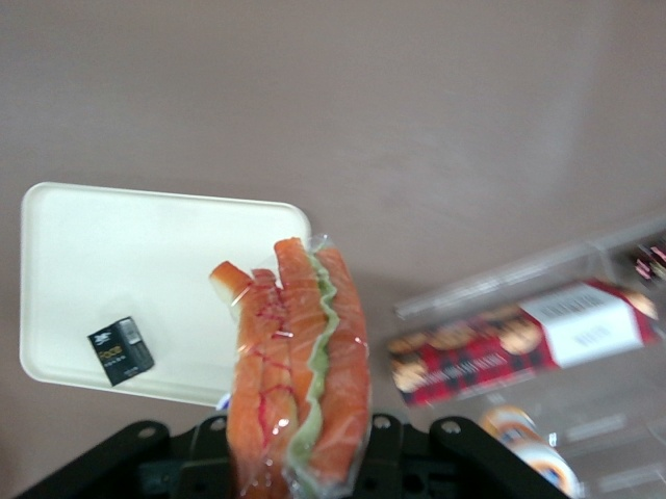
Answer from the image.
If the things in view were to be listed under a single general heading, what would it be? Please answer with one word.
Groceries
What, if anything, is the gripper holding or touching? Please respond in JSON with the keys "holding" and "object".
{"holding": true, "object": "clear-wrapped orange and green item resembling a sandwich"}
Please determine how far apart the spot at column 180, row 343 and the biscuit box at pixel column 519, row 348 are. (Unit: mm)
403
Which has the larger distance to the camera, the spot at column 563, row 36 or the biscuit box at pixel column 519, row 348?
spot at column 563, row 36
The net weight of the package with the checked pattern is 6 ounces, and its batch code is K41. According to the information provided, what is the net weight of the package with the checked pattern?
6 ounces
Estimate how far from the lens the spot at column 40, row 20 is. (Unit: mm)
511
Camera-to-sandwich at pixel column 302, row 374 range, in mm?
123
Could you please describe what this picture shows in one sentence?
A black gripper holds a clear-wrapped orange and green item resembling a sandwich above a grey-brown surface, beside a white tray with a small black package on it and a clear plastic container holding a red checked package and other items.
